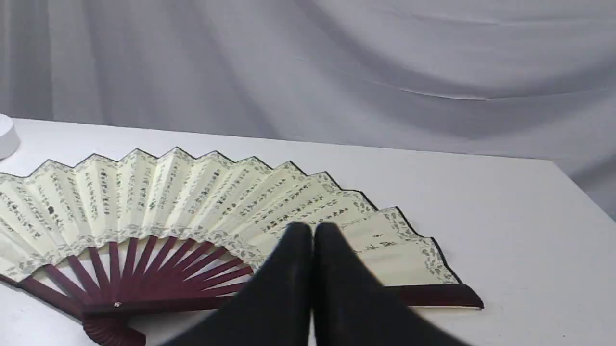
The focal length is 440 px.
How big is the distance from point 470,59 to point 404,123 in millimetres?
306

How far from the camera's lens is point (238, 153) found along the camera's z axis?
2.130 ft

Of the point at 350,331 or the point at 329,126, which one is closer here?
the point at 350,331

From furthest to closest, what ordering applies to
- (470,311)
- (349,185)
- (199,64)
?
(199,64)
(349,185)
(470,311)

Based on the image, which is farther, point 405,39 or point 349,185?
point 405,39

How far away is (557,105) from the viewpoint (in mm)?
1560

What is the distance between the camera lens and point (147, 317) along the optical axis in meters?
0.36

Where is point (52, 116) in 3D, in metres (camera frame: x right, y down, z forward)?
(-0.859, -0.110, 1.459)

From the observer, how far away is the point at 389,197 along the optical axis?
56.6cm

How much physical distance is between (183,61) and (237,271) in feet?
3.81

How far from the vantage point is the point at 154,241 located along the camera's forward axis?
43.7 cm

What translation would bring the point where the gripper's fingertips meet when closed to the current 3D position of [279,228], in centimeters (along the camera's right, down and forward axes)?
(-3.5, 5.5, 34.7)

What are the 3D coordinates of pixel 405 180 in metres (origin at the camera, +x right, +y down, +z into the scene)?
(0.130, 0.044, 0.609)

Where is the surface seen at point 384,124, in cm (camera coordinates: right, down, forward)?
(26.2, -9.1, 158.1)

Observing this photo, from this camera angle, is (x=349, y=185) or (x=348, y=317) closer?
(x=348, y=317)

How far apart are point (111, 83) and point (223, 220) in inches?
45.26

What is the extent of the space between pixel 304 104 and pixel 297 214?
1058 millimetres

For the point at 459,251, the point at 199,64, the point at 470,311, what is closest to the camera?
the point at 470,311

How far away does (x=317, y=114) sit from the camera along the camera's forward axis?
1.55m

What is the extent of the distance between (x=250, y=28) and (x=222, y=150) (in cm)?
84.9

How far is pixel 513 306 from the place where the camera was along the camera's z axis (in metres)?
0.41

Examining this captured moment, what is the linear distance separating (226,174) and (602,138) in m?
1.58

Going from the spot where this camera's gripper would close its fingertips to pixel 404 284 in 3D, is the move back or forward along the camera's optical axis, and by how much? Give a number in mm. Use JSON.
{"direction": "forward", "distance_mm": 293}

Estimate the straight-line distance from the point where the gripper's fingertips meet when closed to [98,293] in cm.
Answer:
32.5

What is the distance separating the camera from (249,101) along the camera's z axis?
1.51 meters

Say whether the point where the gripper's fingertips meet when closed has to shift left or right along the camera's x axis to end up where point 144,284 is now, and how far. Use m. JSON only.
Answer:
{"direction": "left", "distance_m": 0.144}

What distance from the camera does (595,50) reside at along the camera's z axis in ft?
4.83
